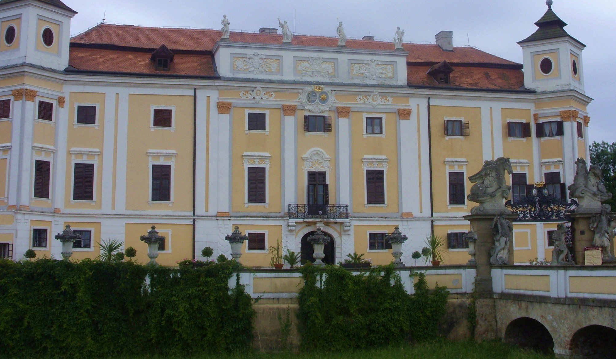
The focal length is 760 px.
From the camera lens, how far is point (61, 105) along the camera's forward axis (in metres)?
35.1

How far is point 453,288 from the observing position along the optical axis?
77.8 feet

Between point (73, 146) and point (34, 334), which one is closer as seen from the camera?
point (34, 334)

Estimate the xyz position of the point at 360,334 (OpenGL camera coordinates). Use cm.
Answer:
(154, -457, -2247)

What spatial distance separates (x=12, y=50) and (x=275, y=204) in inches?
545

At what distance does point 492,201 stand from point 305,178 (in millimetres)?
14699

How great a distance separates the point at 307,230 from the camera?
36466 mm

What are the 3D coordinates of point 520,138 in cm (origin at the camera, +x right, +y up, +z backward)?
(1112, 215, -3918)

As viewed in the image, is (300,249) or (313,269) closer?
(313,269)

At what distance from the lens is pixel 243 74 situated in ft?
121

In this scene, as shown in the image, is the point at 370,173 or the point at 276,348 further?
the point at 370,173

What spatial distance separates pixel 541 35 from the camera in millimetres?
39985

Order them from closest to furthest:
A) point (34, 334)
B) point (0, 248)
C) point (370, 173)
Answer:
point (34, 334), point (0, 248), point (370, 173)

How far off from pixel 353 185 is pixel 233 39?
10211 mm

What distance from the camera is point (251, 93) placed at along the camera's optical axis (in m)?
37.0

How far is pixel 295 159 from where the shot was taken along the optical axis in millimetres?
37037

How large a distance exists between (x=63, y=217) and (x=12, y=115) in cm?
500

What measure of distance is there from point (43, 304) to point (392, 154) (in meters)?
20.4

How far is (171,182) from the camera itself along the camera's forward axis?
35.9 meters

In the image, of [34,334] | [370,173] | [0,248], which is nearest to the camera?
[34,334]

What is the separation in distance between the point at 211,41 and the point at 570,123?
19.3 metres

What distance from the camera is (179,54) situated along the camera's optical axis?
37905mm

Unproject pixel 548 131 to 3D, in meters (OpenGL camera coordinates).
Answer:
(12.54, 2.51, -39.09)
